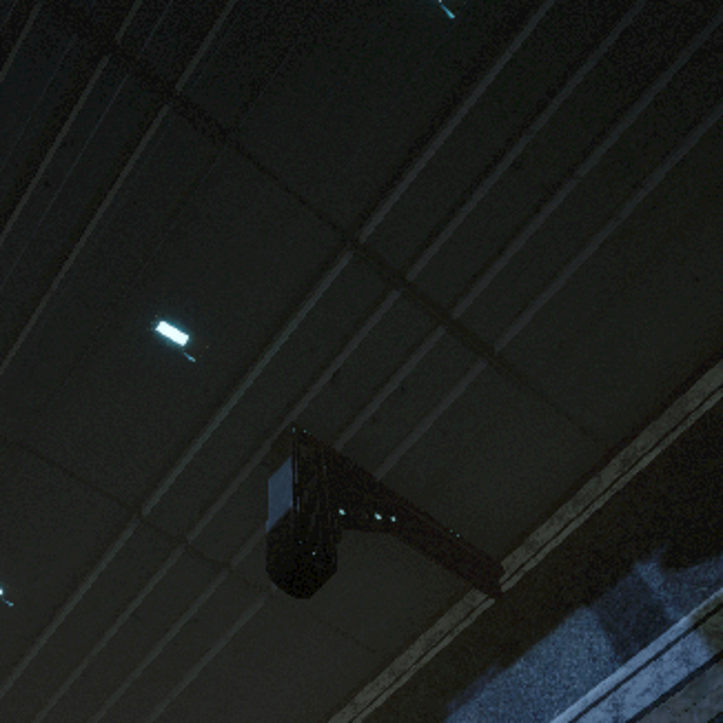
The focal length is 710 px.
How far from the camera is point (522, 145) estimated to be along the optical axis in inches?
416

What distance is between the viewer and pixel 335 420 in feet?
38.4

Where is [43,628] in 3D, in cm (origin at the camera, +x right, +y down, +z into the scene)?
(-633, 532, 1313)

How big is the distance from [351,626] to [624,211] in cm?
880

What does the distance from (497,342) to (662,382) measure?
3.02 m

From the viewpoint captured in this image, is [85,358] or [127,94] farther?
[85,358]

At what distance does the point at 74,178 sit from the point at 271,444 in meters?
4.92

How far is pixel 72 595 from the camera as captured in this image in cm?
1284

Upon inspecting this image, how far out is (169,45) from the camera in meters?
9.64

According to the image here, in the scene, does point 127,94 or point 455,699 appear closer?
point 127,94

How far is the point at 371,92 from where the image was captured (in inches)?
405

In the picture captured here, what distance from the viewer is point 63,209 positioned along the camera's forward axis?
1015 cm

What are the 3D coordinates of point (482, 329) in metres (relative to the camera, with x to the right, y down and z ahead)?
(1.85, -0.42, 11.42)

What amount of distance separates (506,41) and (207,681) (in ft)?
40.2

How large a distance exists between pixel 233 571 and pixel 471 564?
14.3 ft

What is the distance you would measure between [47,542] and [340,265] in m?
7.23

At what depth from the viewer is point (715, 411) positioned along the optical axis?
11436mm

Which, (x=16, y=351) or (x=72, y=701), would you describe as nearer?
(x=16, y=351)

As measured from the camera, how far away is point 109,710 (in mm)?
13488

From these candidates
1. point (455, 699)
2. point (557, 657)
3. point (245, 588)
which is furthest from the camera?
point (245, 588)

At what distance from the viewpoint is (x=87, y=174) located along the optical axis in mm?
10035

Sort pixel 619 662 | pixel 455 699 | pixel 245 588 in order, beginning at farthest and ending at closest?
1. pixel 245 588
2. pixel 455 699
3. pixel 619 662

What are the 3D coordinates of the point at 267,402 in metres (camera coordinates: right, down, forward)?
(-1.57, 0.73, 11.48)
